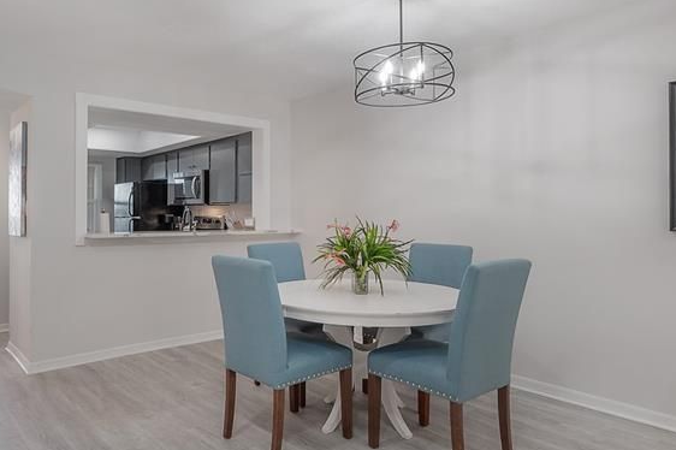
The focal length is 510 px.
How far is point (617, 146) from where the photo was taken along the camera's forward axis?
3265mm

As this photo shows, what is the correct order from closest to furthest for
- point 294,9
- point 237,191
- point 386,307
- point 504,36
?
point 386,307 → point 294,9 → point 504,36 → point 237,191

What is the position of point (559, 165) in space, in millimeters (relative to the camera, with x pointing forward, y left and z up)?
(3475, -1363, 374)

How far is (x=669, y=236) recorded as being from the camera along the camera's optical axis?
3.11 metres

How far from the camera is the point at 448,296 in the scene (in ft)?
9.34

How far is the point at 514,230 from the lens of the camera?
3.66m

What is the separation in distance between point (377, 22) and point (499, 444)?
254 cm

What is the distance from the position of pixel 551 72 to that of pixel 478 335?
2044mm

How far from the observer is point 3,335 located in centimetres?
452

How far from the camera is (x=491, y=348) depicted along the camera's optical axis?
237cm

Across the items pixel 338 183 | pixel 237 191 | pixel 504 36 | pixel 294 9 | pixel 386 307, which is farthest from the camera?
pixel 237 191

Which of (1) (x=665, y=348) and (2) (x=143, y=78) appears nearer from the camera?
(1) (x=665, y=348)

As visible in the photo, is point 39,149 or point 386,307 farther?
point 39,149

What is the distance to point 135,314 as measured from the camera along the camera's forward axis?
404 cm

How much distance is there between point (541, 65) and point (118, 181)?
645 cm

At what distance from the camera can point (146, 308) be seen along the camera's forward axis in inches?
162

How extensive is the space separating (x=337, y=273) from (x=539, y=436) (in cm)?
135

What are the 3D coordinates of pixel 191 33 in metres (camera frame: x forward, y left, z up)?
(3.32, 0.99, 1.27)

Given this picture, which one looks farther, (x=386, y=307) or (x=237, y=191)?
(x=237, y=191)

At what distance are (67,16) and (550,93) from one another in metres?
3.05

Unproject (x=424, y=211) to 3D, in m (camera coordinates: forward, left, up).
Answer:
(4.13, -0.63, 0.11)

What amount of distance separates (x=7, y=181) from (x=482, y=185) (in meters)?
4.15

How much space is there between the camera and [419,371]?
239 cm
